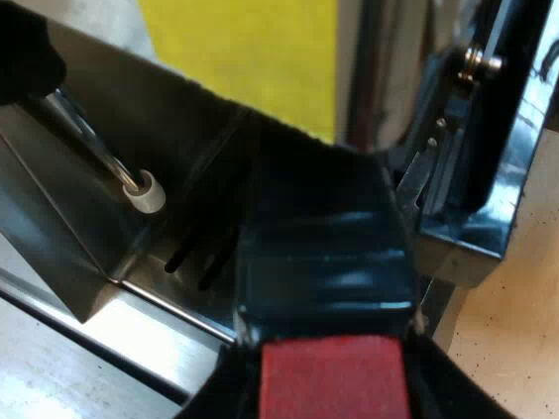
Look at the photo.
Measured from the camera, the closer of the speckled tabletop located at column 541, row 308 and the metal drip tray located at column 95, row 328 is the metal drip tray.
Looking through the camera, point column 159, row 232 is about 0.259 metres away.
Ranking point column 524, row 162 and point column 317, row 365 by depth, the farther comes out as point column 524, row 162.
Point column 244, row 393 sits 0.090 metres from the camera.
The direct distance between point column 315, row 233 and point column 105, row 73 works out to 0.133 metres.
